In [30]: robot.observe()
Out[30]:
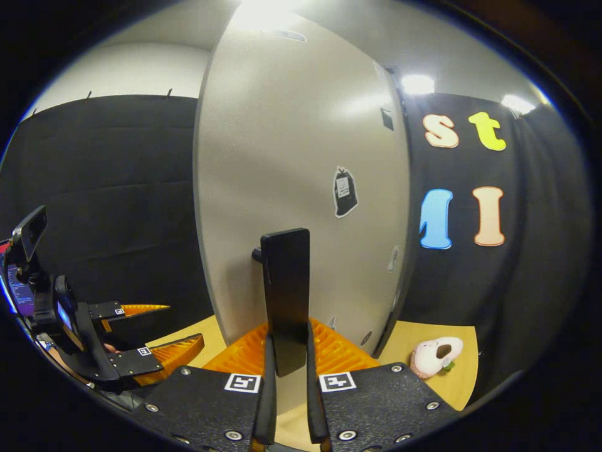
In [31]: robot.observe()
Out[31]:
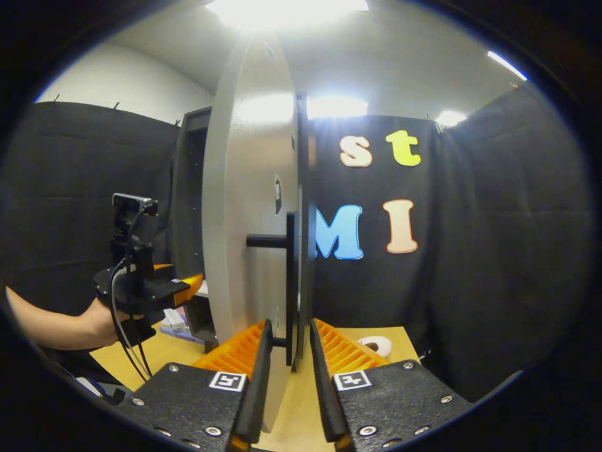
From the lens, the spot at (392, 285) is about 34.9 inches away.
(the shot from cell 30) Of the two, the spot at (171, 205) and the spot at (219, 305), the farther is the spot at (171, 205).
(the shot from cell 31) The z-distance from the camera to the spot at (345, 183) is 40.2 inches.
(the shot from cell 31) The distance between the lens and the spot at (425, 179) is 37.2 inches.
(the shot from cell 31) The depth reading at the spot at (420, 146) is 38.9 inches.
